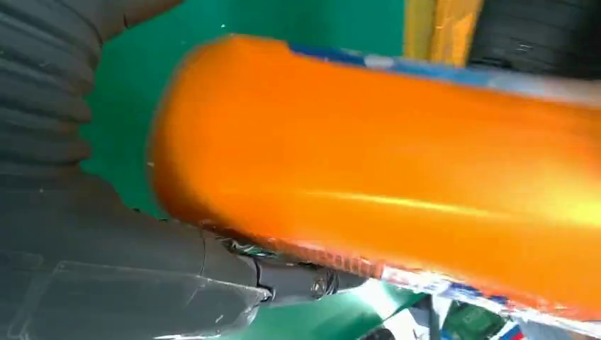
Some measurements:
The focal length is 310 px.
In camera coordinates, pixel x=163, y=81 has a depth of 20.9 cm.
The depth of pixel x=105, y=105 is 20.2 cm.
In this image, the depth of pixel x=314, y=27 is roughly 23.5 cm.
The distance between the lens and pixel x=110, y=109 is 20.4 cm.
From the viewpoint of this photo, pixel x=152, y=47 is 19.5 cm away.
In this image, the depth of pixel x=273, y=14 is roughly 21.6 cm.
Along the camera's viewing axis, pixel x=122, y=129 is 21.5 cm out.
